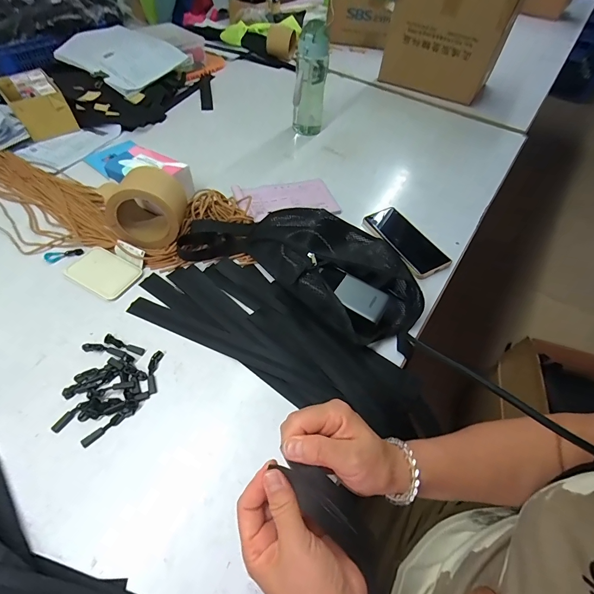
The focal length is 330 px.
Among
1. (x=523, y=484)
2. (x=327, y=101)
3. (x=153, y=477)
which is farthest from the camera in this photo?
(x=327, y=101)

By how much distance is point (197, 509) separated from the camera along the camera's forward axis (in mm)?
343

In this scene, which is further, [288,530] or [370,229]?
[370,229]

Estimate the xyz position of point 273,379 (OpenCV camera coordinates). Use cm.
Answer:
(-3.0, 10.7, 42.7)

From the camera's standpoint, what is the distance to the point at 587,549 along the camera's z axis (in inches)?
7.70

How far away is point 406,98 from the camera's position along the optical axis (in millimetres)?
976

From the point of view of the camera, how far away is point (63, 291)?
0.485 metres

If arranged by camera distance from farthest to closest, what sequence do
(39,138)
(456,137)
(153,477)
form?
(456,137) > (39,138) > (153,477)

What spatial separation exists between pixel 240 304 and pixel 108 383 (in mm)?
196

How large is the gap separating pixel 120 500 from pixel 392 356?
1.193 ft

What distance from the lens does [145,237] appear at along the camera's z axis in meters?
0.526

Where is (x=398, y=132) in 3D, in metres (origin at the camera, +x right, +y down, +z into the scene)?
(0.350, -0.567, 1.140)

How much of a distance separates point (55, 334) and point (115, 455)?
7.61 inches

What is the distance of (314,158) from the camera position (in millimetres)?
746

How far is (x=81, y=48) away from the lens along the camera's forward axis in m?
0.821

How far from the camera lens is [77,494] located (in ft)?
1.126

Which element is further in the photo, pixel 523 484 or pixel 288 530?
pixel 523 484

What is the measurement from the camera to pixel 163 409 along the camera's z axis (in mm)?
398

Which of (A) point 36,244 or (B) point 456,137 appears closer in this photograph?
(A) point 36,244

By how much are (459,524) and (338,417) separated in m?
0.221

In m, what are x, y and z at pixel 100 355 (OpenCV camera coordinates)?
(-0.255, 0.077, 0.429)

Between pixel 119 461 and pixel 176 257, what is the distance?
296 millimetres

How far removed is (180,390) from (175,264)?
0.212 meters
